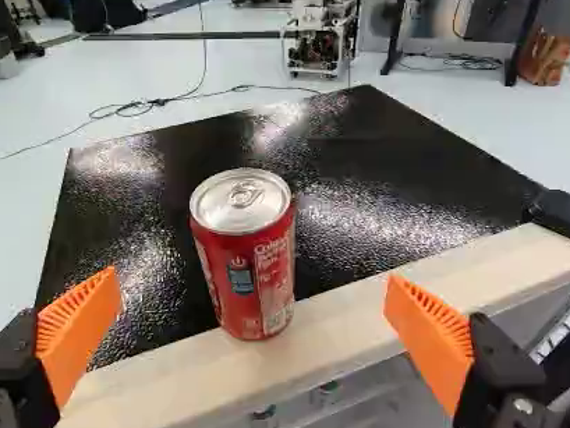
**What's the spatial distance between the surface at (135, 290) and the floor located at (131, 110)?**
about 2575 mm

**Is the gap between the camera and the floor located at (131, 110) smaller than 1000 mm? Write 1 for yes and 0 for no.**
0

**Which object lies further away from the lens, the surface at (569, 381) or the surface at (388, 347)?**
the surface at (569, 381)

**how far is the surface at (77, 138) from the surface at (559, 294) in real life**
about 2511 mm

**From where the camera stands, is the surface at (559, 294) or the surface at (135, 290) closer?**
the surface at (135, 290)

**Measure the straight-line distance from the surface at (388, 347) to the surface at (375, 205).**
about 141 mm

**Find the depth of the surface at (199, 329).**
about 235 mm

